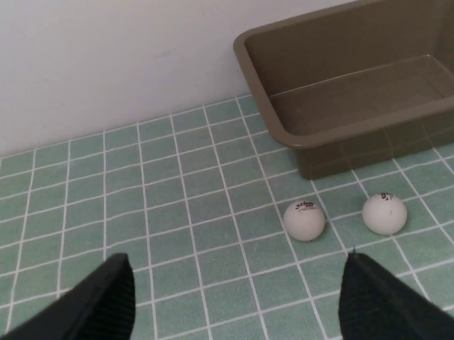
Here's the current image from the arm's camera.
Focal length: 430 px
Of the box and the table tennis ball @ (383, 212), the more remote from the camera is the box.
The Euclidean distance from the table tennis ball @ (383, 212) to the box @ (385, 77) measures 10 inches.
